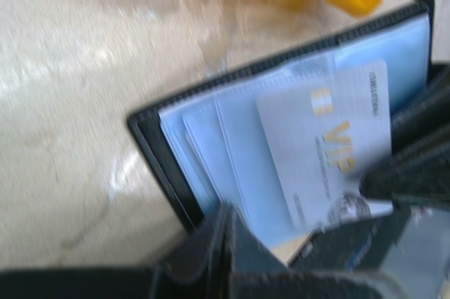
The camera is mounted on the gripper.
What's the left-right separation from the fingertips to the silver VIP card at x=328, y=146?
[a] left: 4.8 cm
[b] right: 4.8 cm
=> b
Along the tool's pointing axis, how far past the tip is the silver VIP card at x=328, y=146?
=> 1.5 cm
